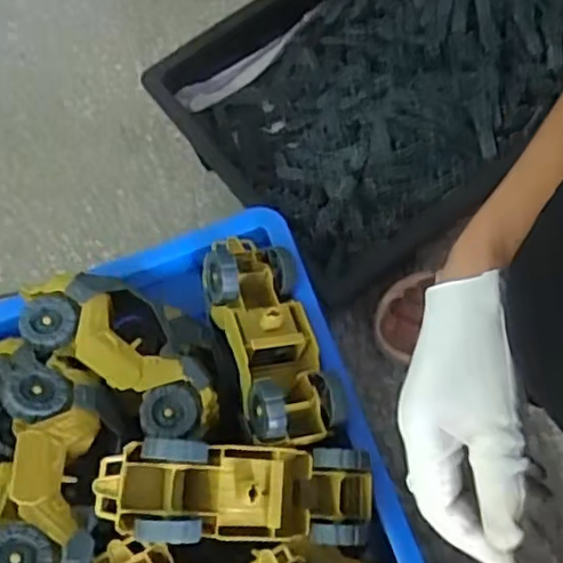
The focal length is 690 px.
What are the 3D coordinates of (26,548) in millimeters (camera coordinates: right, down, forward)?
(-141, 148, 392)

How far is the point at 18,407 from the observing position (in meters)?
0.450

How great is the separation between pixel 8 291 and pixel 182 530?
1.291 feet

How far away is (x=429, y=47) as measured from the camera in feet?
2.054

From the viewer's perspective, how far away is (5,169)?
741mm

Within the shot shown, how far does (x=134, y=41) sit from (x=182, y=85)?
0.121 meters

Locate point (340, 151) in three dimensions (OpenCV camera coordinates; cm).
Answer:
(5.7, -12.4, 66.0)

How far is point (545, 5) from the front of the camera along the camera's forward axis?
0.627 meters

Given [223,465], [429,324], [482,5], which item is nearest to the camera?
[429,324]

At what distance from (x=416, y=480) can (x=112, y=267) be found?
31.1 cm

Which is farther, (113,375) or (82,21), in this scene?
(82,21)

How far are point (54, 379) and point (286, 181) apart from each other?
285mm

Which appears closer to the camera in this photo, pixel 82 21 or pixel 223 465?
pixel 223 465

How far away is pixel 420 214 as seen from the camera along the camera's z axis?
61.7 cm

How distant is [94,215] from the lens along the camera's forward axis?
0.715 m

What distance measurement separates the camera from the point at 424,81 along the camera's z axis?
0.628 meters

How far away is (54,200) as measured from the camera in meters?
0.728

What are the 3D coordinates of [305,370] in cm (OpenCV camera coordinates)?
(1.7, 6.3, 49.0)

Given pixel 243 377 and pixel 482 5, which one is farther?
pixel 482 5

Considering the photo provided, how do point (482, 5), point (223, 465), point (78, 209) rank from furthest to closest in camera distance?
point (78, 209)
point (482, 5)
point (223, 465)

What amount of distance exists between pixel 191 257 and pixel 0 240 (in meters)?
0.271

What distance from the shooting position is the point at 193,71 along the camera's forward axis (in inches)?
26.01

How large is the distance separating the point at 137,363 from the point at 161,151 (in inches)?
11.78
